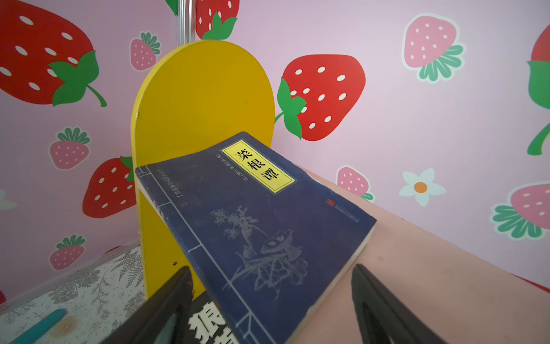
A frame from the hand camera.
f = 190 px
gripper advance to level with the book at 270,235: 4 centimeters
